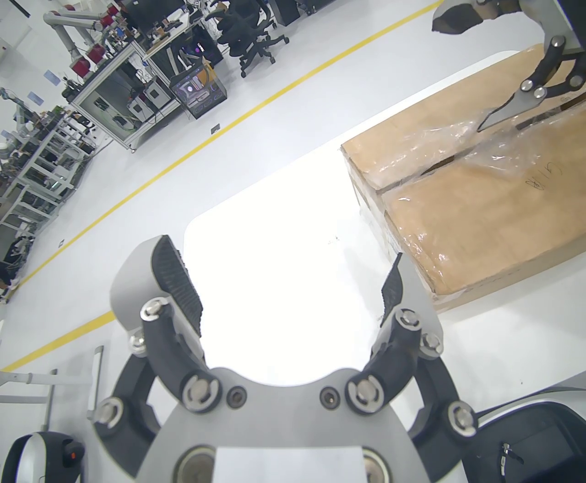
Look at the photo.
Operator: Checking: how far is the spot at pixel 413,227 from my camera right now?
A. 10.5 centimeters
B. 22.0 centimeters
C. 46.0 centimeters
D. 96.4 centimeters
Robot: B.
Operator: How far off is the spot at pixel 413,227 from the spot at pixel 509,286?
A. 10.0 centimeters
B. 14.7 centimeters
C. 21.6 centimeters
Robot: C.
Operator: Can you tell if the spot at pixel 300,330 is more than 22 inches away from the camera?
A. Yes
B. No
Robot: B.
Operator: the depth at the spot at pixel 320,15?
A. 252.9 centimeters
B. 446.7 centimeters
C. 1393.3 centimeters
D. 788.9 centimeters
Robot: A.
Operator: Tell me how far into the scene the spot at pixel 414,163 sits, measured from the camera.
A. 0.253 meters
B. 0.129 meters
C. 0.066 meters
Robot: A.
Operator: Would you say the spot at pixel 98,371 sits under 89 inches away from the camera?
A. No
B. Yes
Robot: B.
